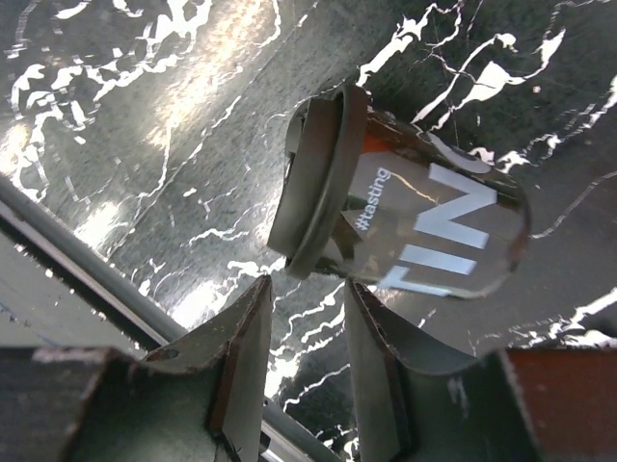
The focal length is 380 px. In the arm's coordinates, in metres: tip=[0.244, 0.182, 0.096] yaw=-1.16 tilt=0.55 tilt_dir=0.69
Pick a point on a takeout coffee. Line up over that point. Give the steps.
Takeout coffee: pixel (424, 226)
Where the gripper would land: (309, 280)
Offset right in the image ≈ 0.044 m
Offset up in the image ≈ 0.021 m
Image right, in the arm's axes = (cos(yaw), sin(yaw)) = (cos(-1.16), sin(-1.16)) = (0.399, -0.917)
Image up, in the arm's axes = (-sin(yaw), cos(yaw)) = (0.917, 0.399)
Move = offset right × image right + offset up × image up = 0.044 × (0.399, -0.917) + 0.021 × (0.917, 0.399) = (0.037, -0.032) m
Target = tip + move = (0.244, 0.182) + (0.037, -0.032) = (0.281, 0.150) m
Distance to move = √(0.037² + (-0.032)²) = 0.049 m
Lined up before moving (within 0.02 m)? 0.049 ≥ 0.02, so no
